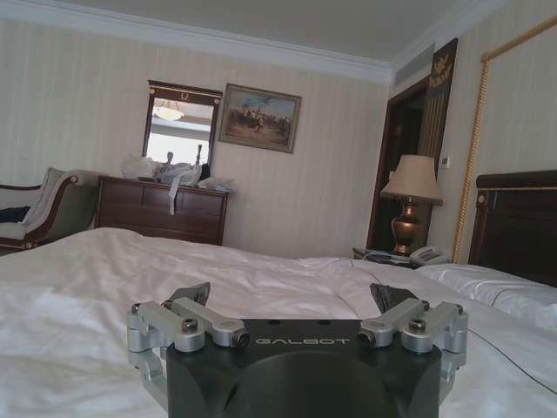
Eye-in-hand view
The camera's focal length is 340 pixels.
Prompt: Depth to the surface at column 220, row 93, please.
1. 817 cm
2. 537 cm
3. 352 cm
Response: 3. 352 cm

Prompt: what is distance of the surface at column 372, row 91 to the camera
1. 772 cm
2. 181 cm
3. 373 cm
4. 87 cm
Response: 3. 373 cm

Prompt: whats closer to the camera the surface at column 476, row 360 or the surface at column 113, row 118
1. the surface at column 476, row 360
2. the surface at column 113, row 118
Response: 1. the surface at column 476, row 360

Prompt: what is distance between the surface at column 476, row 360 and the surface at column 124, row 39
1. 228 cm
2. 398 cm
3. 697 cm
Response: 2. 398 cm

